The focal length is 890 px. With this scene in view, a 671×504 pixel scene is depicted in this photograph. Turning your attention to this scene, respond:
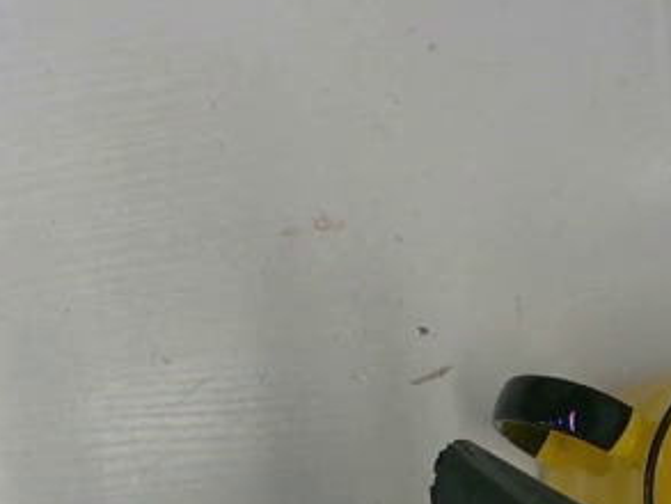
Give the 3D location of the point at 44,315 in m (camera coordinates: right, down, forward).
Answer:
(-0.106, 0.023, 0.314)

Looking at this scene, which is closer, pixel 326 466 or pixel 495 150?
pixel 326 466

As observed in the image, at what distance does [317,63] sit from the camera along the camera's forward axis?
353mm

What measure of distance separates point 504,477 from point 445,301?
0.693 ft

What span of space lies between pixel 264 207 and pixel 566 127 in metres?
0.12

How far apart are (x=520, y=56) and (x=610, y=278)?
92 mm

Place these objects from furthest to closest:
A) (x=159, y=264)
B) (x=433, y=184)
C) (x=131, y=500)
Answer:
(x=433, y=184)
(x=159, y=264)
(x=131, y=500)

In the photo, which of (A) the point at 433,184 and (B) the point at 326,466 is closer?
(B) the point at 326,466

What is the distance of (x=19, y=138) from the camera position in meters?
0.33

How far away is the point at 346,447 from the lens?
0.32 m

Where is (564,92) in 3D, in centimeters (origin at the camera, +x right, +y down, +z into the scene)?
(8.5, -5.9, 36.3)

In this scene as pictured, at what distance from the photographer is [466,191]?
0.35m

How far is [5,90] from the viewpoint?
334mm

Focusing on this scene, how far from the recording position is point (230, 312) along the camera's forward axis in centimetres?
32.3

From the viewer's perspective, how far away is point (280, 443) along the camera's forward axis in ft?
1.03

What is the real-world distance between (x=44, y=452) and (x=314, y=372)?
101 mm

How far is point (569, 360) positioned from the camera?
33.6cm

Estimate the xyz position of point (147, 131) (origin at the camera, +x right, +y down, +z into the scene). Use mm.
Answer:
(-71, -45, 337)

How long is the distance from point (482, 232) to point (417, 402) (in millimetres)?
68

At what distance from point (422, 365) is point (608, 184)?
0.10m

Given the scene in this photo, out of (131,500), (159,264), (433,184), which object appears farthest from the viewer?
(433,184)

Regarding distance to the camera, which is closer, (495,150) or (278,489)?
(278,489)

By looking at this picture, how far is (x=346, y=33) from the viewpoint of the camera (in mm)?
358
